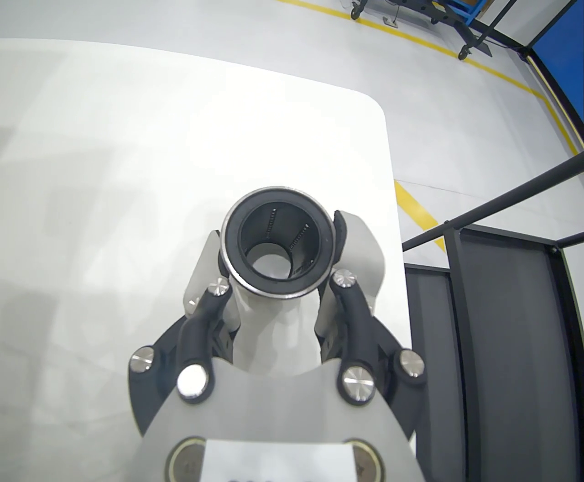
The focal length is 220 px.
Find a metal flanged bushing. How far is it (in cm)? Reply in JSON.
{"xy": [283, 223], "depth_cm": 12.1}
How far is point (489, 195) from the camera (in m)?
1.14
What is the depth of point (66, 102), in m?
0.17
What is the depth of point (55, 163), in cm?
15.4
